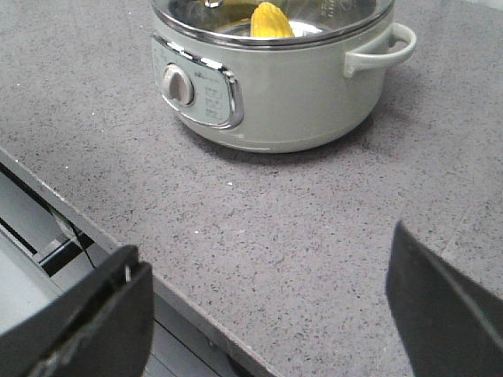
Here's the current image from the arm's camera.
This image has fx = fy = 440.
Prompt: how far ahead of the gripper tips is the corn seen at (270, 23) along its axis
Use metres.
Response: 0.391m

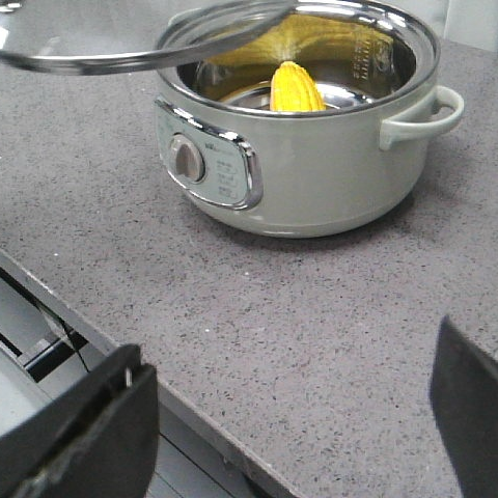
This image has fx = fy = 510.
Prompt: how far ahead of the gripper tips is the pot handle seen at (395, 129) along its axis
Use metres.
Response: 0.272m

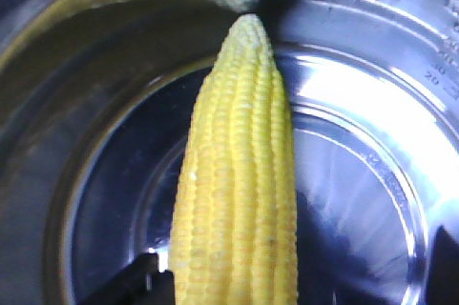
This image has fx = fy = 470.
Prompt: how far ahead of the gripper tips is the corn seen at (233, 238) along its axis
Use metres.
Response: 0.042m

